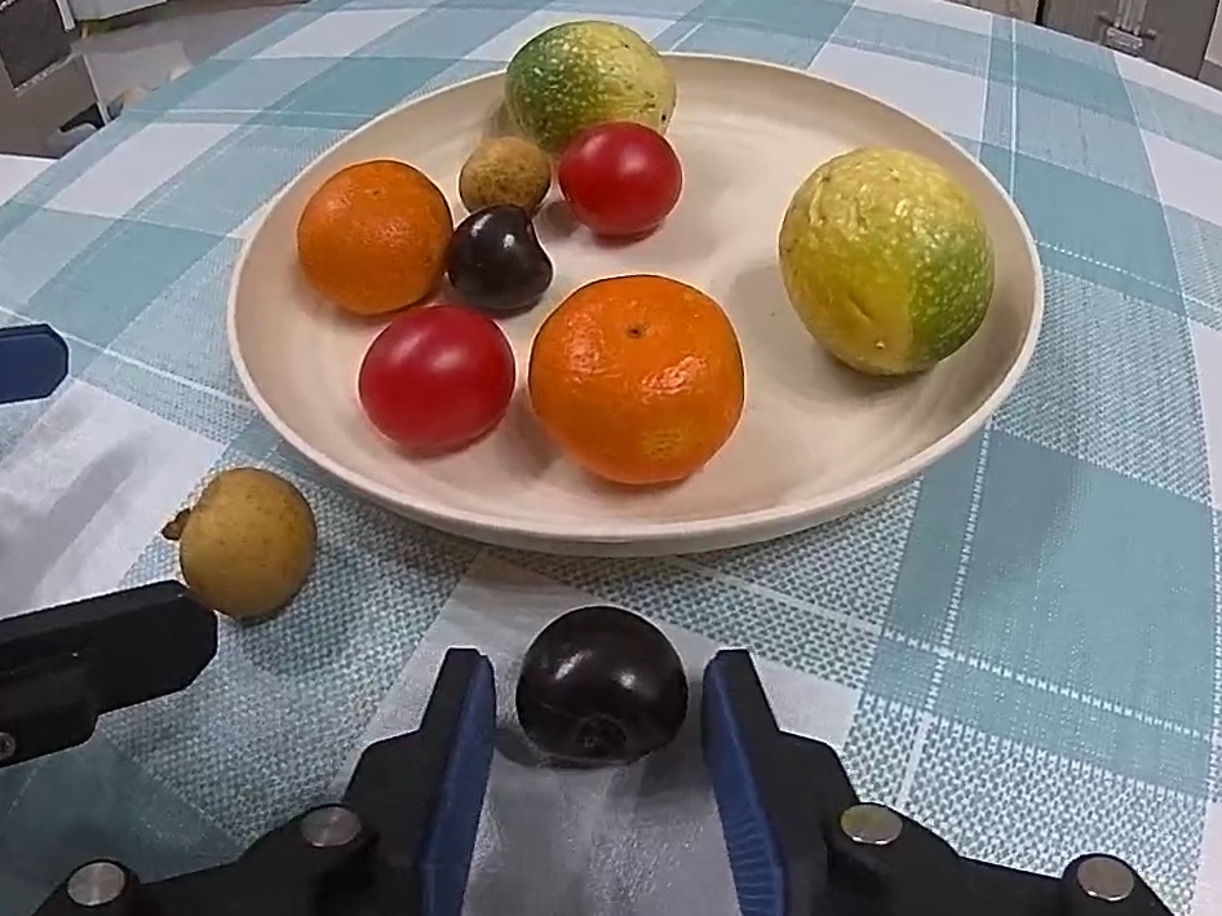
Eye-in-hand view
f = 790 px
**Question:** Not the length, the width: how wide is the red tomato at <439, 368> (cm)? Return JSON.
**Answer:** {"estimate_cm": 3.4}

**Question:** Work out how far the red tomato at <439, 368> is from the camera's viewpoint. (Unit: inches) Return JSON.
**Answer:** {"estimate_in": 6.4}

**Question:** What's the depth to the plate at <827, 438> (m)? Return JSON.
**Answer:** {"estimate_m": 0.176}

